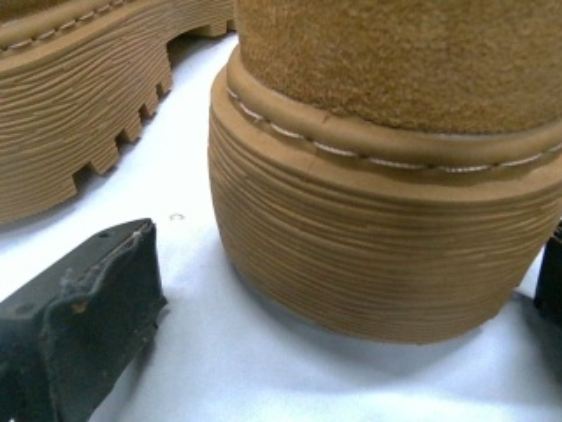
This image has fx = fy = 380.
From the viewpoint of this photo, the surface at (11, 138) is 103 millimeters away.
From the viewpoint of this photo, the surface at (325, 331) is 91 millimeters away.
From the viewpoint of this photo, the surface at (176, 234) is 115 millimeters away.
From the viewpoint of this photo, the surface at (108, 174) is 135 millimeters away.
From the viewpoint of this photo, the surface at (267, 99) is 68 millimeters away.
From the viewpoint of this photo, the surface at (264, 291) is 87 millimeters away.
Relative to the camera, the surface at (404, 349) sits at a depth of 87 millimeters.
